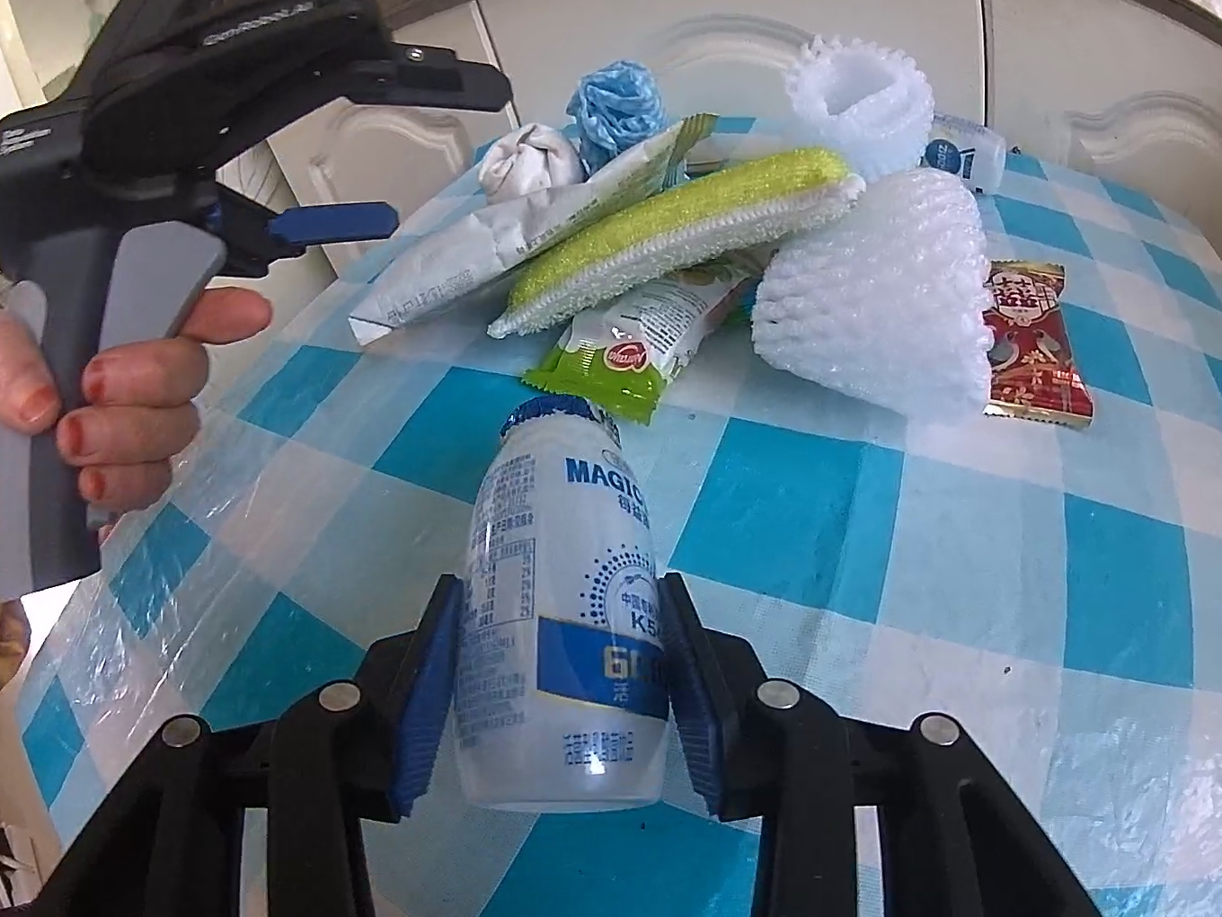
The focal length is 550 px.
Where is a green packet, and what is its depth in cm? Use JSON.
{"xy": [620, 352], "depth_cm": 17.3}
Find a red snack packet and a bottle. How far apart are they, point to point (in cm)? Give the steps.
Red snack packet: at (1035, 378), depth: about 13.0 cm
Bottle: at (561, 698), depth: about 8.5 cm
Offset across the image: about 16.6 cm
Depth offset = 13.0 - 8.5 = 4.5 cm
Distance = sqrt(offset across the image^2 + depth offset^2) = sqrt(16.6^2 + 4.5^2) = 17.2 cm
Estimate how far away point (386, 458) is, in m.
0.195
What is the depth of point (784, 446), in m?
0.155
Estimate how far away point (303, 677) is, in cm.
14.1
